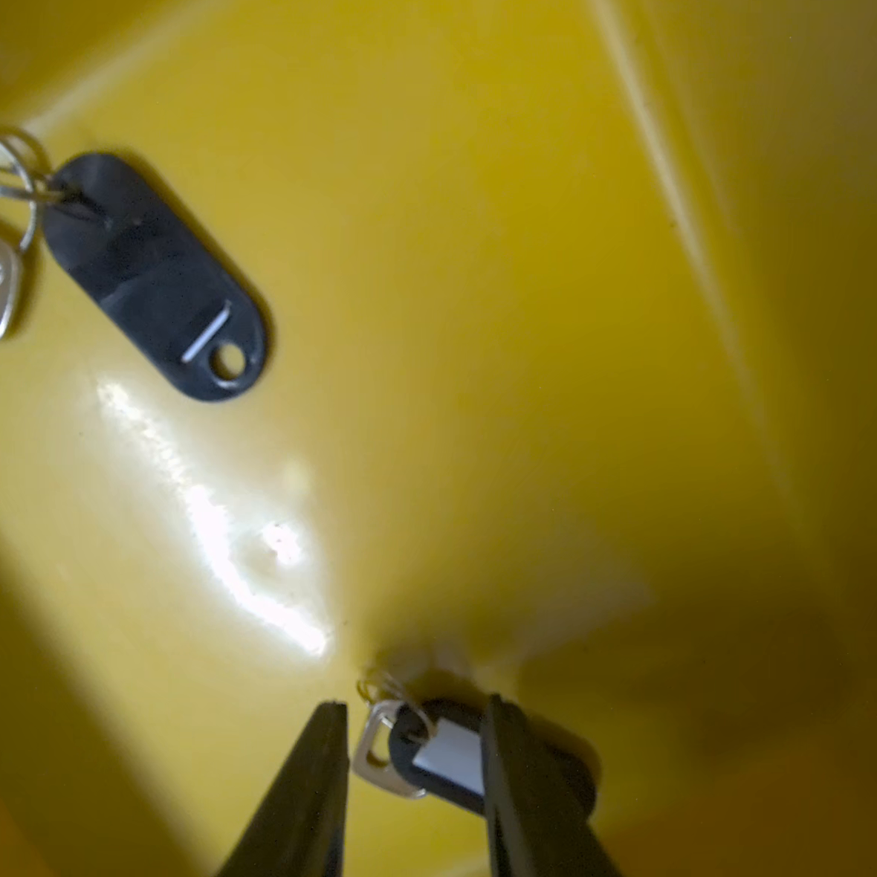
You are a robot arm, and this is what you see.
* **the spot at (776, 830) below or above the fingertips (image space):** below
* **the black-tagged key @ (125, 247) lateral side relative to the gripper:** left
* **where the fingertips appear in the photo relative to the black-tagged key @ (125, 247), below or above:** below
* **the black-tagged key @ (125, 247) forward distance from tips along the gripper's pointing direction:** 36 mm
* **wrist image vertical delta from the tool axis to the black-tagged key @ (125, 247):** 76 mm up
